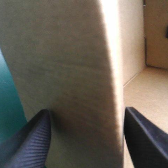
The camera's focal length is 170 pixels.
[request] The box @ (66, 63) and the surface at (92, 144): how much farther off is the second one?
[reply] Close to 2.1cm.
[request] Depth of the surface at (82, 60) from the viewer?
[reply] I'd estimate 8.2cm.
[request] distance camera the surface at (37, 71)
[reply] Looks like 11.5cm.
[request] What's the distance from my viewpoint to the surface at (89, 122)?
[reply] It's about 10.2cm away.
[request] Order the surface at (66, 84) and the surface at (7, 134) by distance to the camera: which is closest?
[reply] The closer one is the surface at (66, 84).
